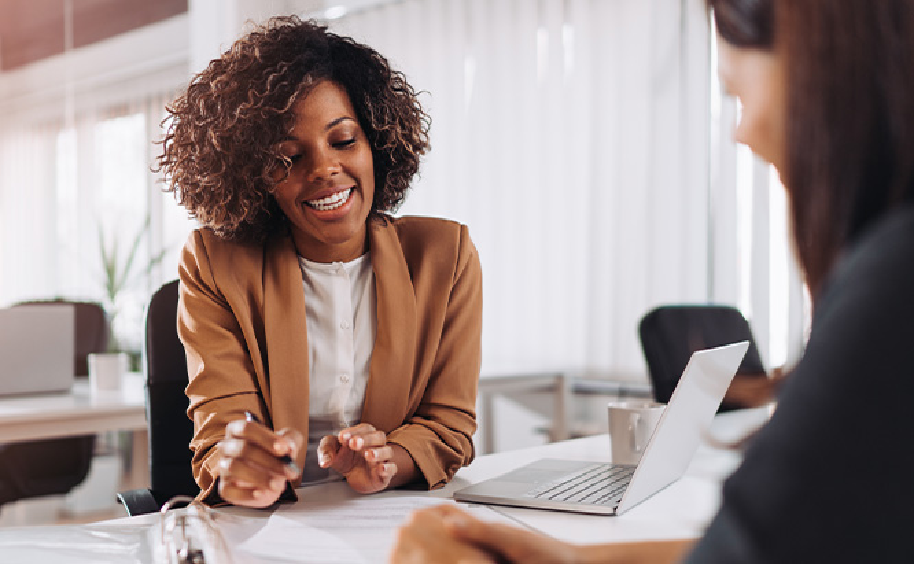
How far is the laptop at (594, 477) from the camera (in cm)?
112.7
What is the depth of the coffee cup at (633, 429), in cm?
136.0
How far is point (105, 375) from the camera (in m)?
2.561
